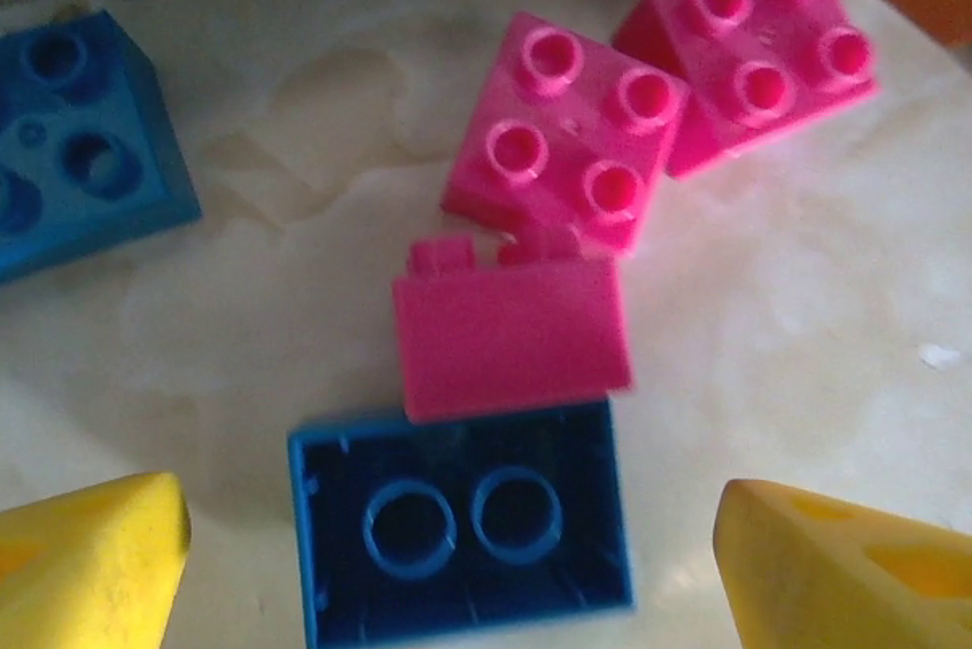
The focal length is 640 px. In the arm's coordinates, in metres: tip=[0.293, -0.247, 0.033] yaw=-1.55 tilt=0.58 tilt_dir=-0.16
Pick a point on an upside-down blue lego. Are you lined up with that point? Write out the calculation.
Upside-down blue lego: pixel (465, 532)
Going straight down, the gripper lands at: (451, 510)
Gap right in the image ≈ 0.002 m
Gap up in the image ≈ -0.004 m
Image right, in the arm's axes = (cos(yaw), sin(yaw)) = (cos(-1.55), sin(-1.55)) = (0.021, -1.000)
Image up, in the arm's axes = (-sin(yaw), cos(yaw)) = (1.000, 0.021)
Move = gap right × image right + gap up × image up = 0.002 × (0.021, -1.000) + (-0.004) × (1.000, 0.021) = (-0.004, -0.002) m
New position = tip + move = (0.293, -0.247) + (-0.004, -0.002) = (0.289, -0.249) m
Length of the move = √((-0.004)² + (-0.002)²) = 0.004 m
Lined up (within 0.02 m)? 0.004 < 0.02, so yes
